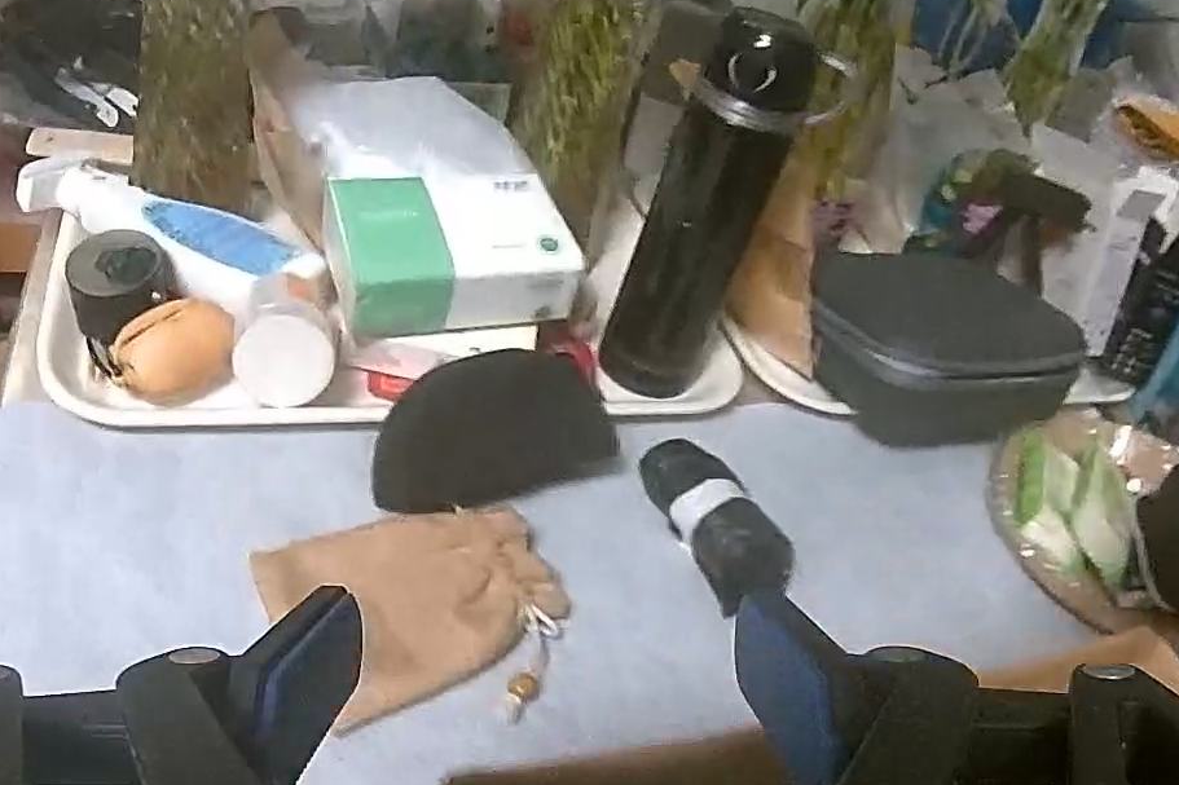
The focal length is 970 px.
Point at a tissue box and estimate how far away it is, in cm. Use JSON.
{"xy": [417, 251], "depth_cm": 50.6}
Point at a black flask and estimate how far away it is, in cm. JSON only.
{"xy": [748, 106], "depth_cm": 48.2}
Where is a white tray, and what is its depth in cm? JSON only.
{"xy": [73, 380], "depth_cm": 46.9}
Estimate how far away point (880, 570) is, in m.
0.522
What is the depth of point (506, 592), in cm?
43.6
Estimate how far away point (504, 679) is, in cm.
41.3
